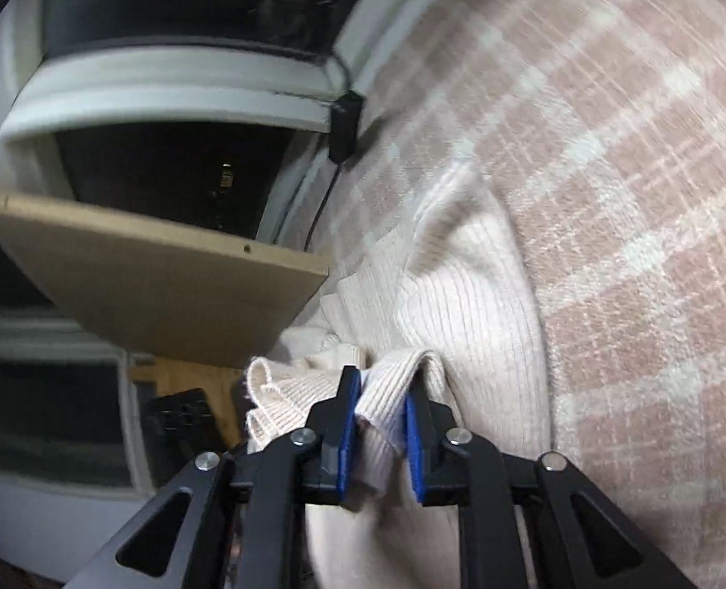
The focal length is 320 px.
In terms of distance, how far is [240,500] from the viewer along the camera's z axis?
64mm

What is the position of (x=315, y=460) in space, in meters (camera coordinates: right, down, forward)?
(-0.013, 0.043, 0.073)

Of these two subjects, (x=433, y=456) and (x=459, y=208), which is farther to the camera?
(x=459, y=208)

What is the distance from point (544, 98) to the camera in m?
0.08

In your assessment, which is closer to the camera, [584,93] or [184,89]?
[584,93]

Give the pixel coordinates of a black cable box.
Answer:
[346,125]

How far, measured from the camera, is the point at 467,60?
4.37 inches

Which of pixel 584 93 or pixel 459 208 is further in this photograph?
pixel 459 208

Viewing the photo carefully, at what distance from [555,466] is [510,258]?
0.217ft

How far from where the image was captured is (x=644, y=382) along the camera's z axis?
55 millimetres

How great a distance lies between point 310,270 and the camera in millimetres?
248

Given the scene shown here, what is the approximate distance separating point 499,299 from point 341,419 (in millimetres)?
64

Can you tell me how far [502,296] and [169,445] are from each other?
284 millimetres

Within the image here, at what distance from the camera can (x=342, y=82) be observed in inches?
8.51

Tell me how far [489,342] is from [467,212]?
0.05 meters

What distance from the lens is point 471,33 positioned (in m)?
0.10

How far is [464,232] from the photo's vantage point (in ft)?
0.36

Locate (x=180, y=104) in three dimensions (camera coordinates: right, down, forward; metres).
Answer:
(-0.142, -0.144, 0.180)
